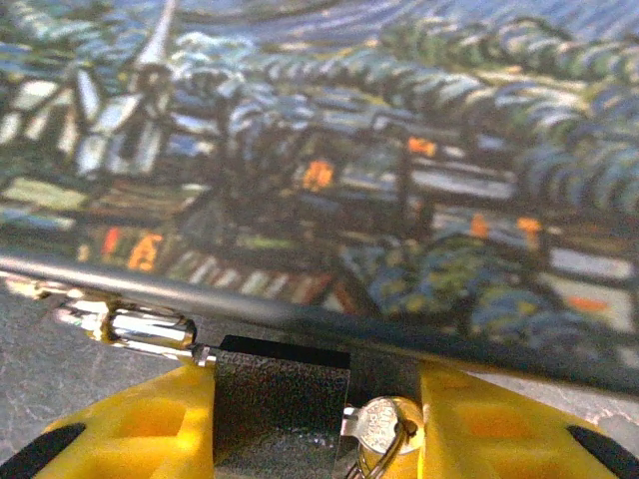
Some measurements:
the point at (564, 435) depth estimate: 61 mm
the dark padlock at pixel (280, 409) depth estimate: 78 mm
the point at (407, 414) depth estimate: 83 mm
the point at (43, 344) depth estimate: 109 mm
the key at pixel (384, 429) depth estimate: 84 mm
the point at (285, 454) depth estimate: 79 mm
